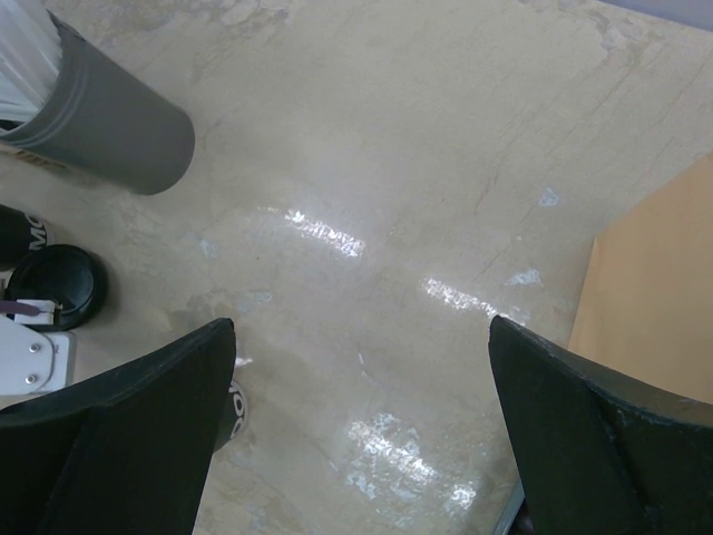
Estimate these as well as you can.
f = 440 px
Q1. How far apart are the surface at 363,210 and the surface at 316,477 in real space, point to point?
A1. around 24.9 cm

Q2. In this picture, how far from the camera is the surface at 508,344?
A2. around 12.9 cm

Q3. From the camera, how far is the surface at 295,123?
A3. around 43.7 cm

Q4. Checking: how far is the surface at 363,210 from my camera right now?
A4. around 41.2 cm

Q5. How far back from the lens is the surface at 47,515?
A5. around 6.5 cm

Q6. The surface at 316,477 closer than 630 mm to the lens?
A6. yes

